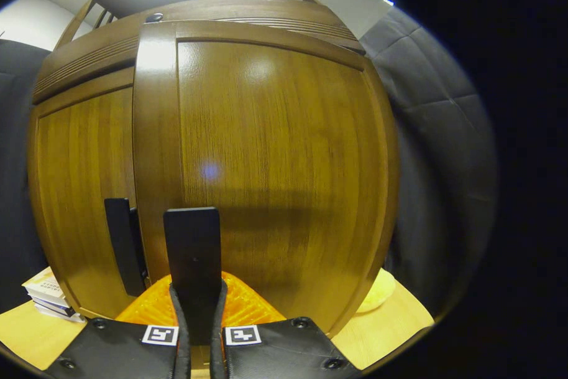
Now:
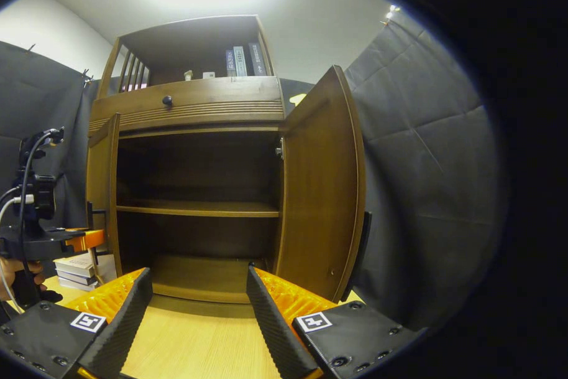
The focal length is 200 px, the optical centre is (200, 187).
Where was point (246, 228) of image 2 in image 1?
hidden
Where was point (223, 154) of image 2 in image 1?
hidden
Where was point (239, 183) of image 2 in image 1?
hidden
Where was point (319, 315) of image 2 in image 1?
on the gripper
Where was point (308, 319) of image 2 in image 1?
on the gripper
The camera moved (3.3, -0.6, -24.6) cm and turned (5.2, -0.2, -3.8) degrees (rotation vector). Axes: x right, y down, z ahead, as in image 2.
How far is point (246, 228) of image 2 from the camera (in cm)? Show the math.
Same point in image 1: hidden, so can't triangulate
Depth by eye ≈ 77.7 cm
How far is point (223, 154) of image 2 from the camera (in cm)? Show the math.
Same point in image 1: hidden, so can't triangulate
Depth by eye ≈ 74.1 cm
